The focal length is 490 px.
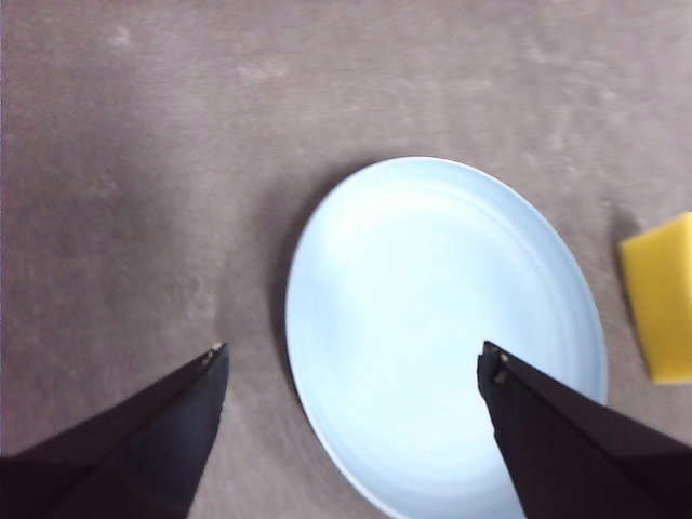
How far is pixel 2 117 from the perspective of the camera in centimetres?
23.8

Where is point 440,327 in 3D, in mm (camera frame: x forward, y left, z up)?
(296, -52, -40)

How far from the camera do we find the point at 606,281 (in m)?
0.374

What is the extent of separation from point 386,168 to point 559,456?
0.226m

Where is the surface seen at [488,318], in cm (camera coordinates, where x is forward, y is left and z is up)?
(31.3, -8.5, -3.7)

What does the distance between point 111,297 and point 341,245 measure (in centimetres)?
11.9

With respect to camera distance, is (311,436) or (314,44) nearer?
(311,436)

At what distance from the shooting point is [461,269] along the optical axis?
316 millimetres

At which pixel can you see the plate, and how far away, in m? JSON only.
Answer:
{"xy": [437, 329], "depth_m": 0.295}

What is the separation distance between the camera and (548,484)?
0.098m

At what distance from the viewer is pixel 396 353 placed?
0.917 ft

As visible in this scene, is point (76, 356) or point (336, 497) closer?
point (76, 356)

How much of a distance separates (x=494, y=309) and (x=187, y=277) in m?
0.189

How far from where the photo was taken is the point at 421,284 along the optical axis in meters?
0.301

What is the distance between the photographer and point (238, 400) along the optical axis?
0.788 ft

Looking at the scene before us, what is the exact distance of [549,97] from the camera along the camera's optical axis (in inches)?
16.36

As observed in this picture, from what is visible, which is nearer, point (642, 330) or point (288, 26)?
point (288, 26)

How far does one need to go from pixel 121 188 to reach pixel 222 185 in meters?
0.050
